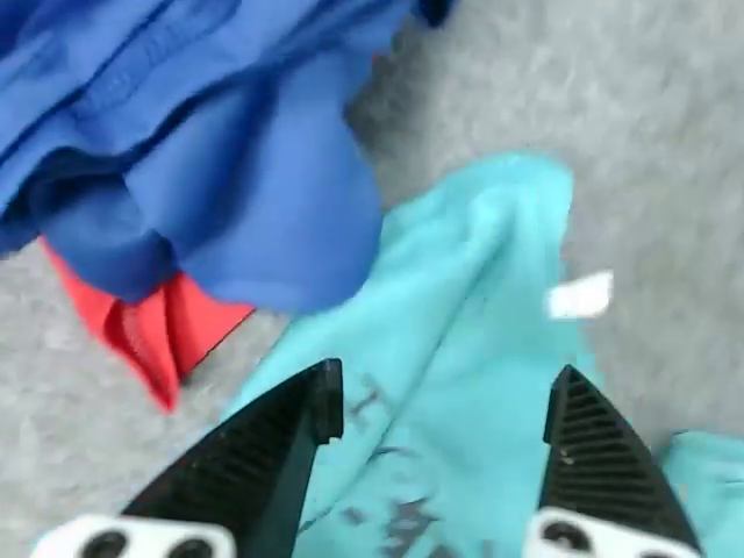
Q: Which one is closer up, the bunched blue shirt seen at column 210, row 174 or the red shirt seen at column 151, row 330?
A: bunched blue shirt
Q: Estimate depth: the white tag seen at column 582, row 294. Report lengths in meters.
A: 0.198
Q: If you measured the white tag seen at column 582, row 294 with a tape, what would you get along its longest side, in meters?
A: 0.026
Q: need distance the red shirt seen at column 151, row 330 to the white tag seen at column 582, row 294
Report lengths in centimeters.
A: 15.7
